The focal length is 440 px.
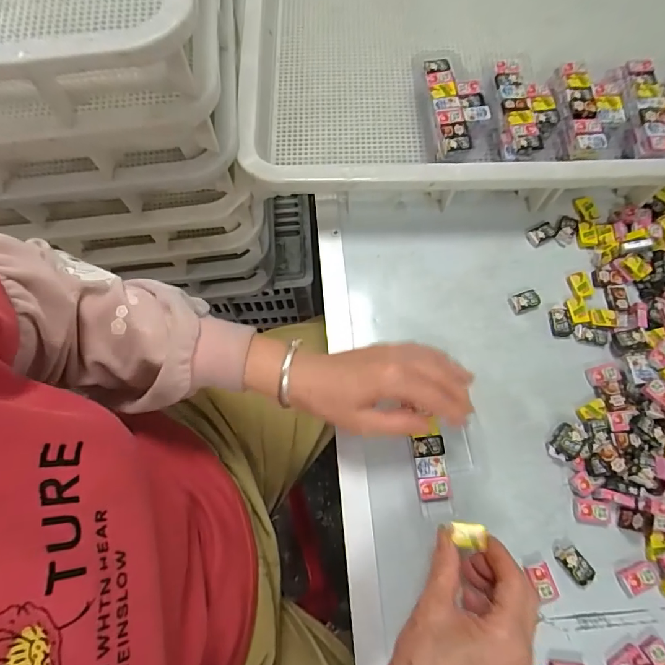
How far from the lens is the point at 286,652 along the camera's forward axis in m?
0.423

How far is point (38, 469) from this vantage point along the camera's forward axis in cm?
19.9

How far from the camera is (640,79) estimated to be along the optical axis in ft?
1.505

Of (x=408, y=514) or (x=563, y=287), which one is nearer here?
(x=408, y=514)

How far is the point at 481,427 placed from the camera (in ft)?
1.298

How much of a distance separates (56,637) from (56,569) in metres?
0.026

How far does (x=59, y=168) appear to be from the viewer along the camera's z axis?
1.313 ft

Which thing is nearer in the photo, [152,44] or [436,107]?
[152,44]

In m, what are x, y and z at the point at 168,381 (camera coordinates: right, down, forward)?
(-0.119, 0.036, 0.318)

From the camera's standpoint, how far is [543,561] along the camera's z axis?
0.352 m

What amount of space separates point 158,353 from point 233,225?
25.1 centimetres

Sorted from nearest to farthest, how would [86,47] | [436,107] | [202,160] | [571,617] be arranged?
[86,47]
[571,617]
[202,160]
[436,107]

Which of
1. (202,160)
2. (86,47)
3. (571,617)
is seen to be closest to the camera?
(86,47)

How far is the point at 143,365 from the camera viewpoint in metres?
0.326

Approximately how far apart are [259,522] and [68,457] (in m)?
0.255

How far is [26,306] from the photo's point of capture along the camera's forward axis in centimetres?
26.9

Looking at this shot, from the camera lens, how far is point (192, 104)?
0.349 metres

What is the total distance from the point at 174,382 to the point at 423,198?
0.329 meters

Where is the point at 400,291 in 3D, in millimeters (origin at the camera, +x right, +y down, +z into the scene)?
(70, -41, 448)

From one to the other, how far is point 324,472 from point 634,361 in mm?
714

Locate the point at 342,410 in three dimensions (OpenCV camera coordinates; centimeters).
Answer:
(0.7, 5.8, 32.8)

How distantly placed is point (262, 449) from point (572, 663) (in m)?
0.321
